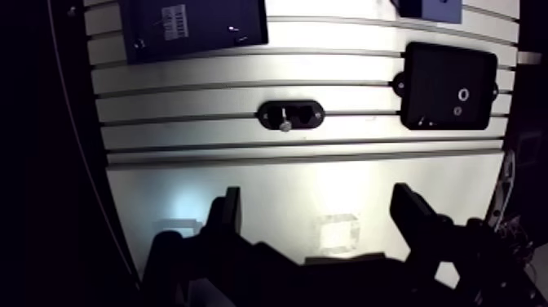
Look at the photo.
**Question:** Depth estimate for the spot at pixel (480, 228), please. I need it in cm. Leave out the unit.
**Answer:** 11.2

**Question:** At what distance from the camera does the spot at pixel (320, 34) appear in cm? Leave out the unit.
**Answer:** 44.3

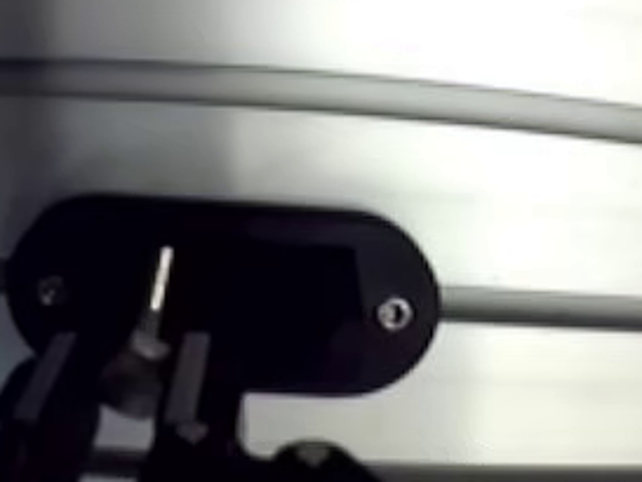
**Question:** Depth estimate for the spot at pixel (638, 219), please. I need it in cm. Leave out the unit.
**Answer:** 22.4

**Question:** At what distance from the camera does the spot at pixel (518, 132) appear in cm? Leave out the unit.
**Answer:** 21.7

